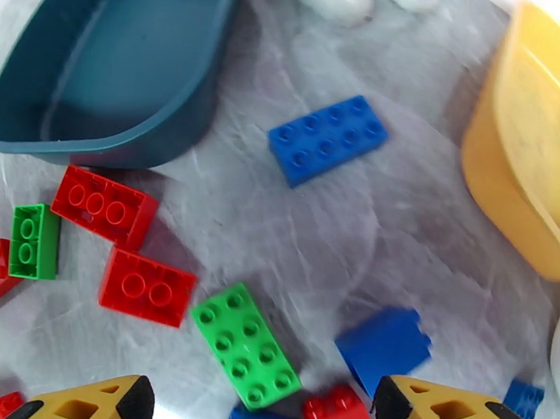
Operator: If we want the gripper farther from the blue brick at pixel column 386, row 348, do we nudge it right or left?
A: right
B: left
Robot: B: left
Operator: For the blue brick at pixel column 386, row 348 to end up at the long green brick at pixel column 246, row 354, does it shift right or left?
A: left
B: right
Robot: A: left
